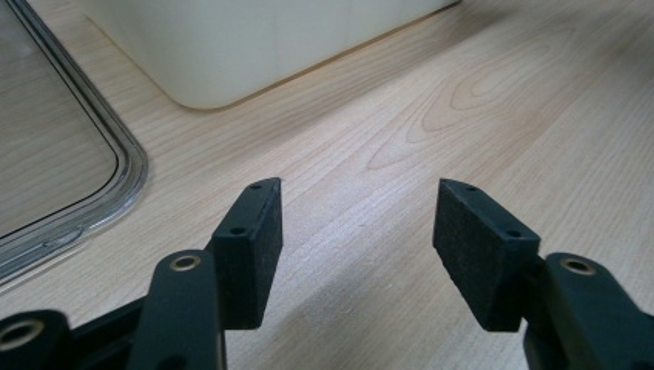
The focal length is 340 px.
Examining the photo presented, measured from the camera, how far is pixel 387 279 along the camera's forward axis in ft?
0.415

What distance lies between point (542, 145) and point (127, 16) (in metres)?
0.224

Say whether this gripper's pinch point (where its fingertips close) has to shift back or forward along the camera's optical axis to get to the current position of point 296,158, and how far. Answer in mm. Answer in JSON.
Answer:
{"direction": "forward", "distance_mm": 54}

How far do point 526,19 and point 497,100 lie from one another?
139mm

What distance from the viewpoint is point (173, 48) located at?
0.153m

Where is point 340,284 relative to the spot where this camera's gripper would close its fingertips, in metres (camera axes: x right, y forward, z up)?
(-0.005, 0.012, -0.031)

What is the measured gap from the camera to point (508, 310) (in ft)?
0.232

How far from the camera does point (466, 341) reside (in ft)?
0.372

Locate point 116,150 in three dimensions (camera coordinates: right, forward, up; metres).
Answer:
(-0.099, 0.158, 0.016)

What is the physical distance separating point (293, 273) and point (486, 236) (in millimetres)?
76

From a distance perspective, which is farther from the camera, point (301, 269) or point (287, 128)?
point (287, 128)

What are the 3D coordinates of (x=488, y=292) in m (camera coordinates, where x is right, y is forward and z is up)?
(0.035, 0.072, -0.023)

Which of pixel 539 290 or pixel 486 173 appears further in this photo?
pixel 486 173

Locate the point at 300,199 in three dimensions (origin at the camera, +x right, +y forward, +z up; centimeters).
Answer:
(-1.1, 15.0, -0.7)

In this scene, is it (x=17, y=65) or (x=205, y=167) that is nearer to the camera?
(x=205, y=167)

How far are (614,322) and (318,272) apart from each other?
0.299 ft

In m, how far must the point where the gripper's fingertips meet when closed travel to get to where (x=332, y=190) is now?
0.042

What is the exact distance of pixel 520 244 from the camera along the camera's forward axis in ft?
0.216

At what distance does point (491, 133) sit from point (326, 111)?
93 mm

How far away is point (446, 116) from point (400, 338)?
130mm

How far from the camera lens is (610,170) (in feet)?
0.559

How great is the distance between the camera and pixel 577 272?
0.062m

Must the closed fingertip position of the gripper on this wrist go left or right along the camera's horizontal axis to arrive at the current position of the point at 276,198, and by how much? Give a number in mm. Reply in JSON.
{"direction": "left", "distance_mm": 24}

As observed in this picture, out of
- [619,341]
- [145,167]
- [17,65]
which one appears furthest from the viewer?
[17,65]

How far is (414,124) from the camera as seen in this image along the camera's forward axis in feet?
0.614

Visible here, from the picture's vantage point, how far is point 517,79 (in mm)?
222

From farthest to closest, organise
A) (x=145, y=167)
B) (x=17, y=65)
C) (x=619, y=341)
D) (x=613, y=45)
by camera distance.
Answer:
(x=613, y=45) > (x=17, y=65) > (x=145, y=167) > (x=619, y=341)
